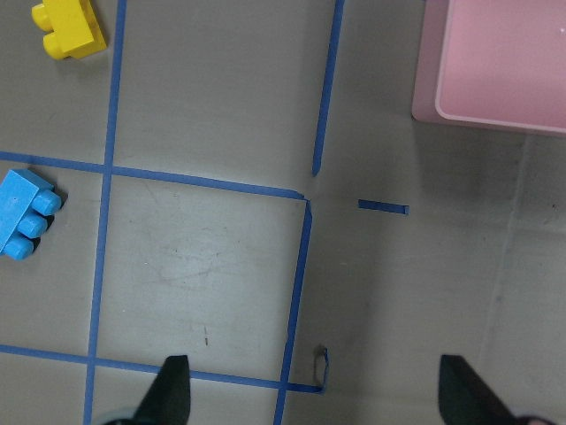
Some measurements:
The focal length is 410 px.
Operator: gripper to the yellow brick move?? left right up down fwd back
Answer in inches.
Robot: 9.5 inches to the left, 8.7 inches up, 11.7 inches forward
